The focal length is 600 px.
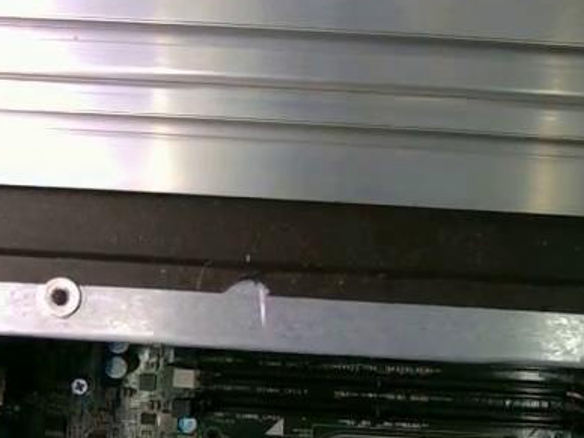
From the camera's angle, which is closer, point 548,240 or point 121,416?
point 548,240

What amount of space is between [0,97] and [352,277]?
23.4 cm

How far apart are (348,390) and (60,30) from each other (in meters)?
0.190

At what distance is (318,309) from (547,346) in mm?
28

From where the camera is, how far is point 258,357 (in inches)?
8.46

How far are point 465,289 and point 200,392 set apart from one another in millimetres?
158

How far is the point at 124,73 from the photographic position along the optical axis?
252 mm

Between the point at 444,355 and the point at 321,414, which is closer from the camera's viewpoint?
the point at 444,355

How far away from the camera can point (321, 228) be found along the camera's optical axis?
2.85 inches

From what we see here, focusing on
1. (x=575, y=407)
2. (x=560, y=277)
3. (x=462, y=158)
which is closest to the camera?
(x=560, y=277)

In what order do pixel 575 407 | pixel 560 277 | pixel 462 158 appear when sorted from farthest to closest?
pixel 462 158
pixel 575 407
pixel 560 277

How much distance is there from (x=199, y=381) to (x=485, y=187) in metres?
0.137

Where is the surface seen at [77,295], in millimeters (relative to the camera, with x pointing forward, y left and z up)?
(73, 26, -9)

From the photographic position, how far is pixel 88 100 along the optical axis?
10.02 inches

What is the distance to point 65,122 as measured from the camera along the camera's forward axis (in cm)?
25.5

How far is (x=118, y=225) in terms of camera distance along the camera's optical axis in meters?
0.073

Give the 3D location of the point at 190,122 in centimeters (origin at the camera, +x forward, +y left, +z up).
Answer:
(25.1, 4.2, 4.0)

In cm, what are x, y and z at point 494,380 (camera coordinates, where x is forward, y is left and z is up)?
(21.3, -7.4, -5.9)

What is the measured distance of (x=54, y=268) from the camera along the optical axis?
0.073m

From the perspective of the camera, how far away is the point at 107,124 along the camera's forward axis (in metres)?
0.254

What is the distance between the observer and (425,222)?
72mm

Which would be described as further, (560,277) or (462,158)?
(462,158)
